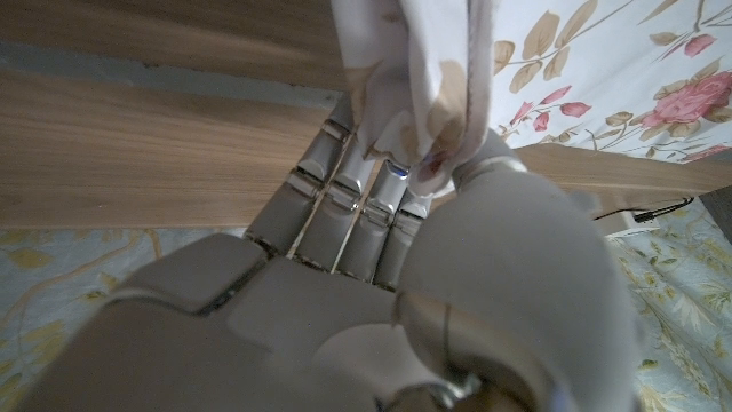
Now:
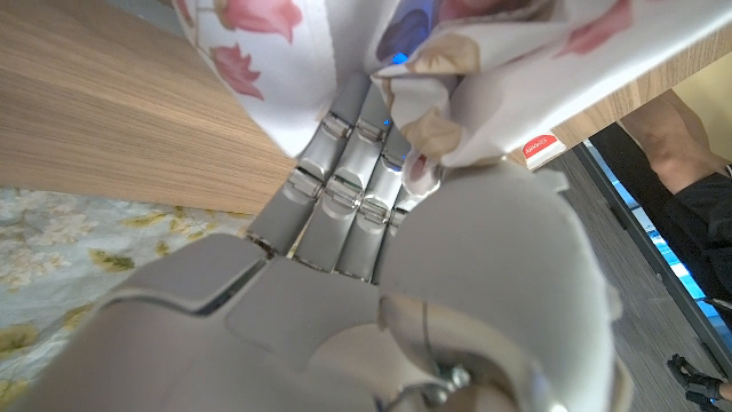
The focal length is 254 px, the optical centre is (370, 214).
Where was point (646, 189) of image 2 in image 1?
out of view
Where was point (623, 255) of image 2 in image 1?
out of view
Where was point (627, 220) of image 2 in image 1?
out of view
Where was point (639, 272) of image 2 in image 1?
out of view
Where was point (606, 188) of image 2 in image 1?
out of view
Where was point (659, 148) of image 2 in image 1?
out of view
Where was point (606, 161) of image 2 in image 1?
out of view
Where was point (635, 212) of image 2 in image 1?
out of view
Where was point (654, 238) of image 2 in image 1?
out of view
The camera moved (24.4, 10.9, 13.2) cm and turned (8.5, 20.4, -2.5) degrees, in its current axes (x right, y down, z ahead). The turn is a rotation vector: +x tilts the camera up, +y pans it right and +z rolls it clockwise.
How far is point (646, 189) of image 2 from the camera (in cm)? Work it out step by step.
Match in image 1: out of view, so can't triangulate
Depth ≈ 123.5 cm
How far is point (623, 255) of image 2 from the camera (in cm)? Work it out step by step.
Match in image 1: out of view, so can't triangulate
Depth ≈ 135.5 cm
